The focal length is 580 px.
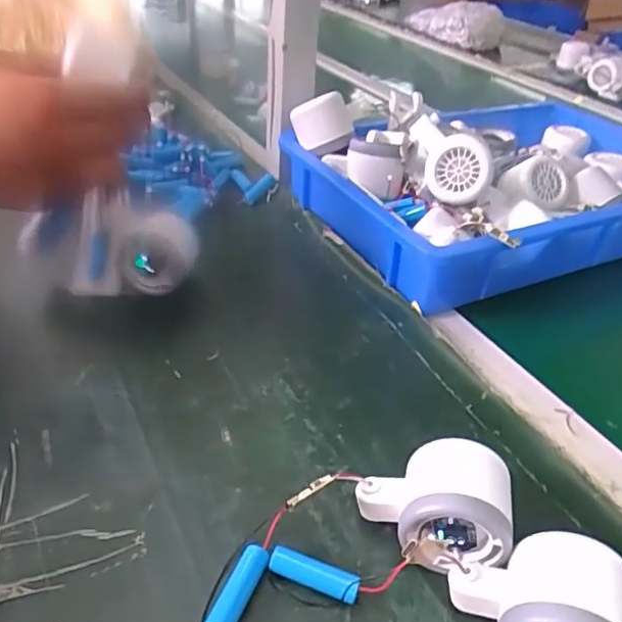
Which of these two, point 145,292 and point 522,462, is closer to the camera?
point 522,462

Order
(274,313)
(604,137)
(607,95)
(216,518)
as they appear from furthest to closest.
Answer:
1. (607,95)
2. (604,137)
3. (274,313)
4. (216,518)

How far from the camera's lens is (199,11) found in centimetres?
186.5

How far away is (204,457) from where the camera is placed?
37.7cm

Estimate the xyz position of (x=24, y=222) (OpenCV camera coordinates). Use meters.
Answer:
(-0.242, -0.074, 0.496)

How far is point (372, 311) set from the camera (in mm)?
502

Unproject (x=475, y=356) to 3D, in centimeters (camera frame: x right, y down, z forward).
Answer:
(13.4, 3.8, 47.4)

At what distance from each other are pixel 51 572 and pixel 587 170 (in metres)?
0.59

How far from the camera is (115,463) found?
14.53 inches

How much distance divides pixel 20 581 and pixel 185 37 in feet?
6.26

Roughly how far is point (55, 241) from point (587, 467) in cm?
45.0

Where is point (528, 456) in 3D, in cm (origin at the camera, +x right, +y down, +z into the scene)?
(14.7, 9.9, 39.1)

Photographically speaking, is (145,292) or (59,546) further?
(145,292)

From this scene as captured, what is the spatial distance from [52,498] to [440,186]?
388 millimetres

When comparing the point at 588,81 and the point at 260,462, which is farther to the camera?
the point at 588,81

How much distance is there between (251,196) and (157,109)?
0.32 metres

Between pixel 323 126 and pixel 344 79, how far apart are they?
0.45 meters

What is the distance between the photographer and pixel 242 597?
0.961 ft

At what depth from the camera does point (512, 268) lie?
0.51 metres

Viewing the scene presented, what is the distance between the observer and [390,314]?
19.65 inches

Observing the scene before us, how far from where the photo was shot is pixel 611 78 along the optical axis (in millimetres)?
1102

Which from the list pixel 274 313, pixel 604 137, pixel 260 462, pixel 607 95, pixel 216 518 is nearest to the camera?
pixel 216 518

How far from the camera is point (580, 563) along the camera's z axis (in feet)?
0.91
